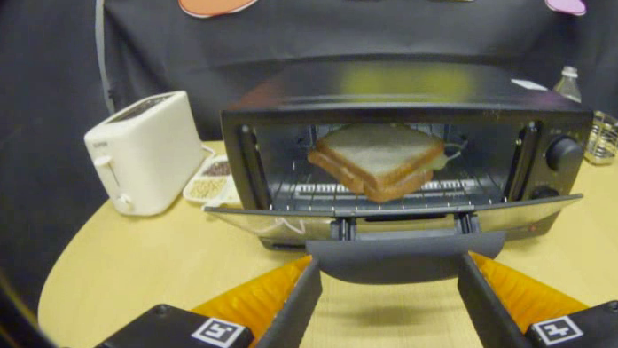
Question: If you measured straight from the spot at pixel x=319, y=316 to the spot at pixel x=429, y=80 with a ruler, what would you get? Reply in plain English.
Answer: The distance of the spot at pixel x=319, y=316 from the spot at pixel x=429, y=80 is about 29.0 cm.

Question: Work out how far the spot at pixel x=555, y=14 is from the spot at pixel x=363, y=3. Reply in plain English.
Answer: The real-world distance between the spot at pixel x=555, y=14 and the spot at pixel x=363, y=3 is approximately 58.2 cm.

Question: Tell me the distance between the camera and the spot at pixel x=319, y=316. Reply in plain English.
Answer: The estimated depth of the spot at pixel x=319, y=316 from the camera is 22.6 cm.

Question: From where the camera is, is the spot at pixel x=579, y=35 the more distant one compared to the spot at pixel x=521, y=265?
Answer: Yes.

